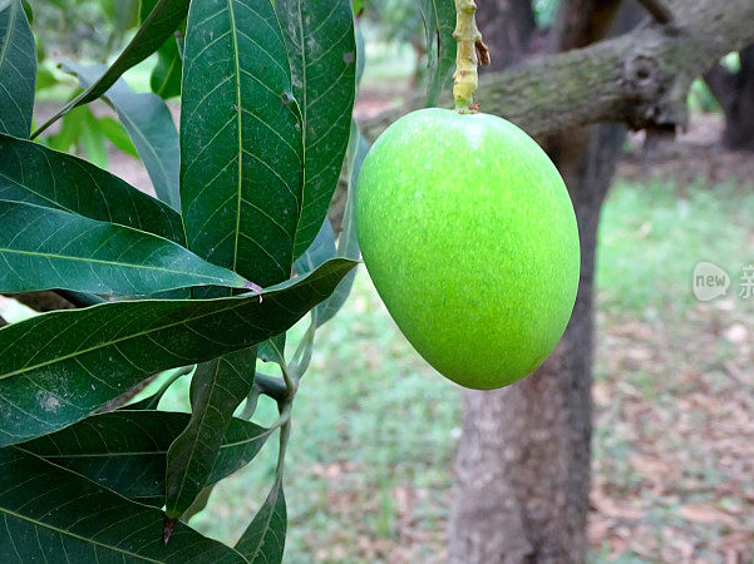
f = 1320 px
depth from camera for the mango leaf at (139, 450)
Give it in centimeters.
49.2 cm.
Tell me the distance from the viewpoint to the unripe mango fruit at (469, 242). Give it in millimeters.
476 mm.
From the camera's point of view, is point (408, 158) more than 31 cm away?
Yes.
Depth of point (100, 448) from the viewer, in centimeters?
48.6 cm.
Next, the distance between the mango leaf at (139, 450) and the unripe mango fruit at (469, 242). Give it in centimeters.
14.7 cm.
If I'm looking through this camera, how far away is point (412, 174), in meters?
0.480 m.
